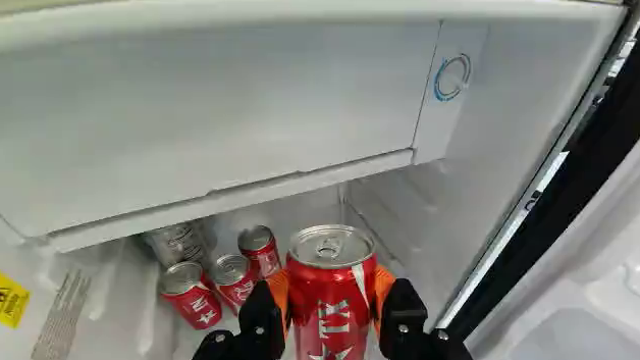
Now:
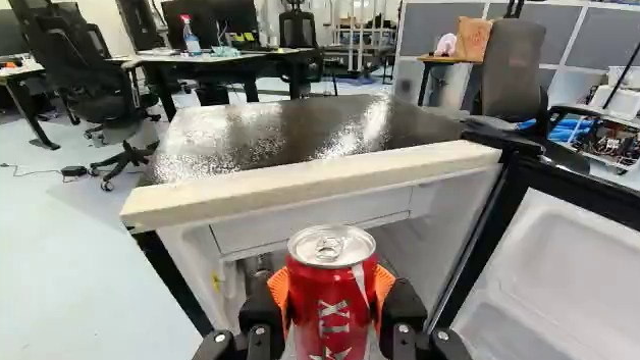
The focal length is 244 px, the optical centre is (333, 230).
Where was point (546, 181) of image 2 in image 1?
out of view
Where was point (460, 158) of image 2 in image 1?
out of view
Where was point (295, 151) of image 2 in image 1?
out of view
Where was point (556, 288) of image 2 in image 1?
out of view
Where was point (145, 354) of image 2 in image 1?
out of view
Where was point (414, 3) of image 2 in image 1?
out of view
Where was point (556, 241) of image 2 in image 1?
out of view
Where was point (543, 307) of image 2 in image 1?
out of view
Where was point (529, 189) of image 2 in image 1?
out of view
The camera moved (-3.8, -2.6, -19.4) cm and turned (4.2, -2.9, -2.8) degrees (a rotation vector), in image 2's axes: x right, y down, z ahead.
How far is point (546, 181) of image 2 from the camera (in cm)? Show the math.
In image 1: out of view, so can't triangulate
Estimated depth ≈ 28.9 cm
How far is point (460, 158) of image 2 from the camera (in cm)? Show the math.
In image 1: out of view, so can't triangulate
Estimated depth ≈ 29.8 cm
